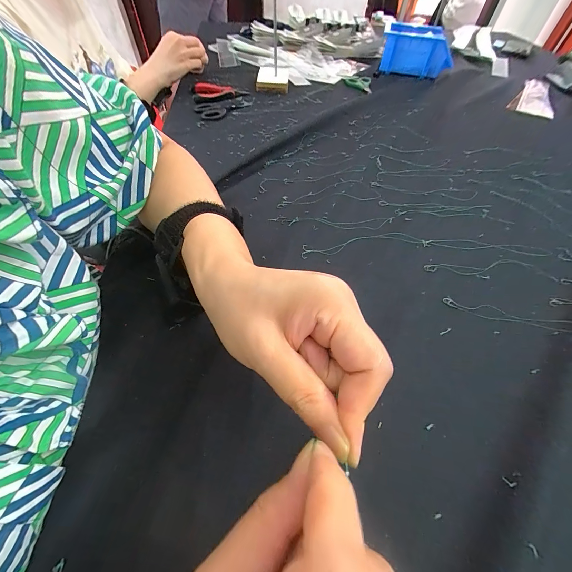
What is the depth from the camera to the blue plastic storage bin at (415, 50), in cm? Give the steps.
Edge pixels: (380, 61), (452, 61)
True span across the view: about 18.5 cm
Span in pixels = 452 - 380 = 72 px
Focal length: about 260 px
Distance from the camera = focal length * true span / span in pixels = 260 * 18.5 / 72 = 66.8 cm
